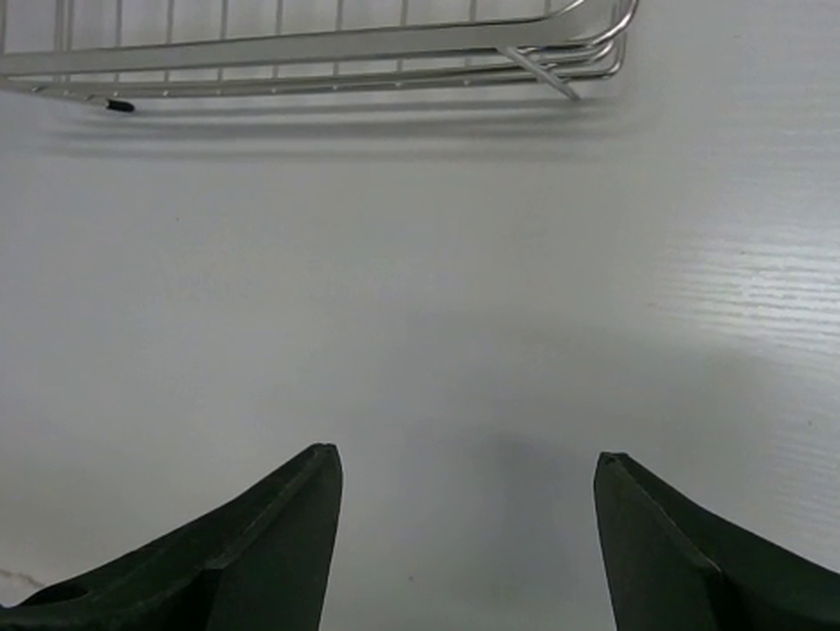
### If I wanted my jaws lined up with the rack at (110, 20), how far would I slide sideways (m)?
About 0.182 m to the left.

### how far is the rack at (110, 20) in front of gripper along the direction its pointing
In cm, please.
28.7 cm in the pointing direction.

